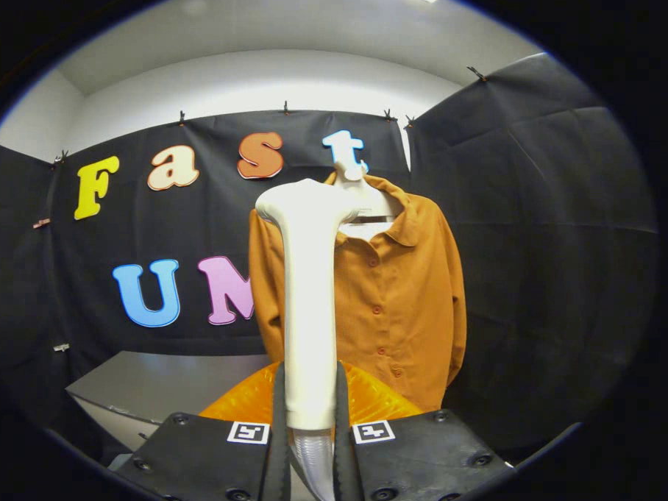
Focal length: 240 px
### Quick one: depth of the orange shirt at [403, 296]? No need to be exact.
Its depth is about 0.45 m.

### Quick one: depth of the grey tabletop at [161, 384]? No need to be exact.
Its depth is about 0.35 m.

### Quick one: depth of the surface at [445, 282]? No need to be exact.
Its depth is about 0.47 m.

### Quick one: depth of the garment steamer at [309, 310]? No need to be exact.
Its depth is about 0.13 m.

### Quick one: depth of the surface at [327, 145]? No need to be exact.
Its depth is about 1.04 m.

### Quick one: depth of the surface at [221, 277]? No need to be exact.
Its depth is about 0.86 m.

